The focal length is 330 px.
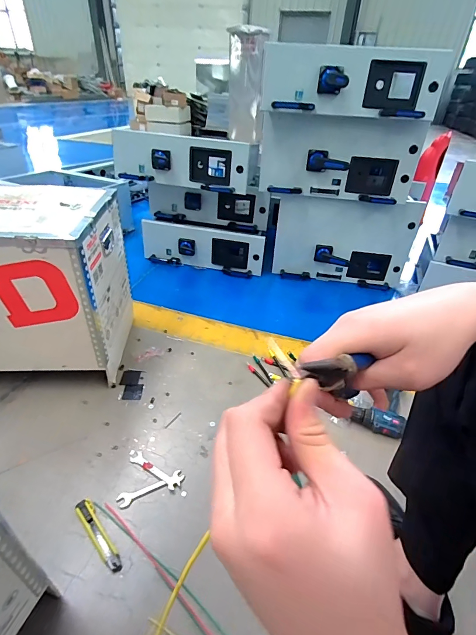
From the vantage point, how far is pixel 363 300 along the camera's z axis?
1534 mm

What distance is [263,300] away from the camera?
156.0cm

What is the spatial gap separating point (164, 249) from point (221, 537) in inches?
61.36

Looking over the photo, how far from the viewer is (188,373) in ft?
3.452

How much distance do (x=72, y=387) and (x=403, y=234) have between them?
1372 mm

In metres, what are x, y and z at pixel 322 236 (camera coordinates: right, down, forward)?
(0.371, -0.356, 1.462)

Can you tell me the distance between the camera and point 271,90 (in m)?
1.112

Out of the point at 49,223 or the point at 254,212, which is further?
the point at 254,212

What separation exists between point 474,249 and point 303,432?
146.9cm

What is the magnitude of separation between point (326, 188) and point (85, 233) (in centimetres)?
95.6

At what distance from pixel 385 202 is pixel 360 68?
0.465 metres

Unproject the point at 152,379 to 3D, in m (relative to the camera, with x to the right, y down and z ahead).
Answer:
(-0.261, 0.188, 1.014)

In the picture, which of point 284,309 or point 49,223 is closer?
point 49,223

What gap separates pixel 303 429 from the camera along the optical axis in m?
0.172

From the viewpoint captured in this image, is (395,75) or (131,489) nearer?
(131,489)

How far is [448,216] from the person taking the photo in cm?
127.0

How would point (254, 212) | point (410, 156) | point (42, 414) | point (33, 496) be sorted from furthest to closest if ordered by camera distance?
point (254, 212) > point (410, 156) > point (42, 414) > point (33, 496)

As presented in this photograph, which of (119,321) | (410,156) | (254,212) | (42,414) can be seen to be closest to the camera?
(42,414)

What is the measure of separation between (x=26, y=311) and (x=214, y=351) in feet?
1.836

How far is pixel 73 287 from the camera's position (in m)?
0.762

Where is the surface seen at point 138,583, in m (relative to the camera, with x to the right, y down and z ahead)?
(-0.183, 0.489, 0.611)

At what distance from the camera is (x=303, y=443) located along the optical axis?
0.556 feet

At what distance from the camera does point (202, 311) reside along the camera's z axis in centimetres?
152.9
